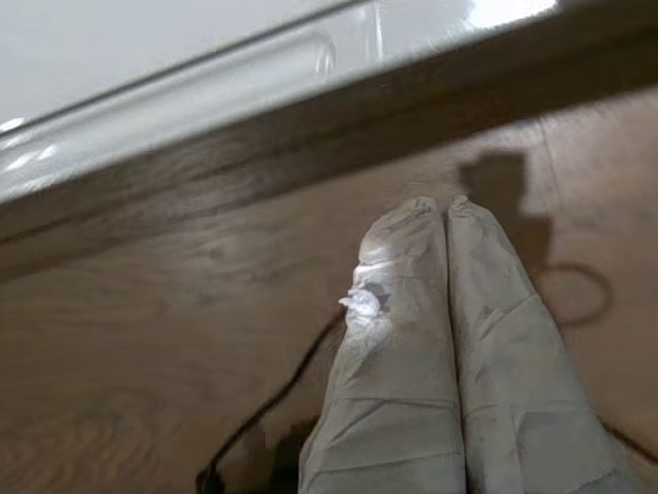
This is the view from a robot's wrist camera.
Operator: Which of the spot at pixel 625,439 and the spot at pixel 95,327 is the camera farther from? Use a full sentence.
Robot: Measured from the camera, the farther of the spot at pixel 625,439 and the spot at pixel 95,327 is the spot at pixel 95,327.
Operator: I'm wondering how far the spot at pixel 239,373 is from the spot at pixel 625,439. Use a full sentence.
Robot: Measured point to point, the spot at pixel 625,439 and the spot at pixel 239,373 are 49.9cm apart.
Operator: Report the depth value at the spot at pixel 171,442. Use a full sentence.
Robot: The spot at pixel 171,442 is at a depth of 96.0cm.
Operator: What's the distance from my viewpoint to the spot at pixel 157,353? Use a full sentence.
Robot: The camera is separated from the spot at pixel 157,353 by 93.7cm.
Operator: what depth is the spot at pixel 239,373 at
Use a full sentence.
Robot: The depth of the spot at pixel 239,373 is 91.1cm.
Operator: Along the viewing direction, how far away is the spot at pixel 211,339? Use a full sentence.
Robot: The camera is separated from the spot at pixel 211,339 by 91.1cm.
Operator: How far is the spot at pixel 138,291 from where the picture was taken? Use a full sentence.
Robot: The camera sees the spot at pixel 138,291 at a depth of 92.6cm.
